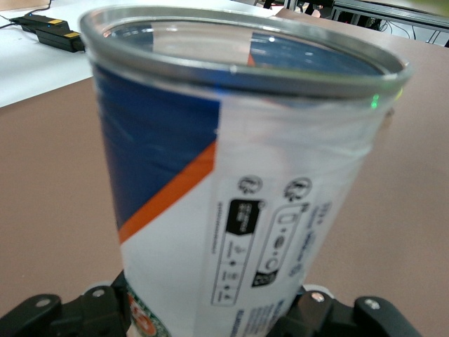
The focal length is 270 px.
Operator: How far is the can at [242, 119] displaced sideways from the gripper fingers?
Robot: right: 0.5 in
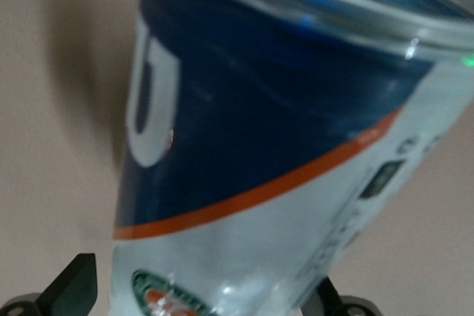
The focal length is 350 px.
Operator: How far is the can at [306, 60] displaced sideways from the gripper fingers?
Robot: right: 1.4 in
